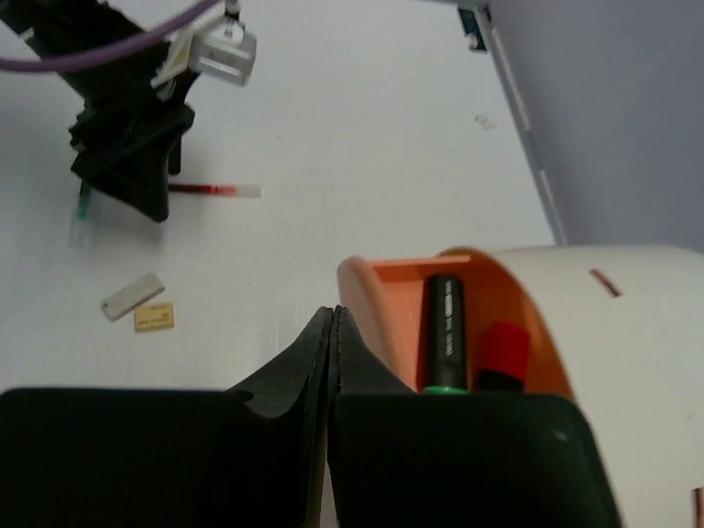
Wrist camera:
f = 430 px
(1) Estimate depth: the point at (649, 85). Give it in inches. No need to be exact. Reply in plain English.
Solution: In this image, the depth of the point at (649, 85) is roughly 19 inches.
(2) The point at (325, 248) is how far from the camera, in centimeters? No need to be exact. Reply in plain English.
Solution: The point at (325, 248) sits 48 centimeters from the camera.
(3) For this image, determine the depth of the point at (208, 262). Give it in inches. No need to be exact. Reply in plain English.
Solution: The range from the camera to the point at (208, 262) is 18 inches.
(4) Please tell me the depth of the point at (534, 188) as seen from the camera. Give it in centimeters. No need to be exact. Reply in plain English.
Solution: In camera coordinates, the point at (534, 188) has a depth of 60 centimeters.
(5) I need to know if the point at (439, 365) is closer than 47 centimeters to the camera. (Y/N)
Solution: Y.
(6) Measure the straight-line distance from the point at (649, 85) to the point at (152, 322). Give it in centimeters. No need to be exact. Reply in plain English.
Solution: The distance separating the point at (649, 85) and the point at (152, 322) is roughly 58 centimeters.
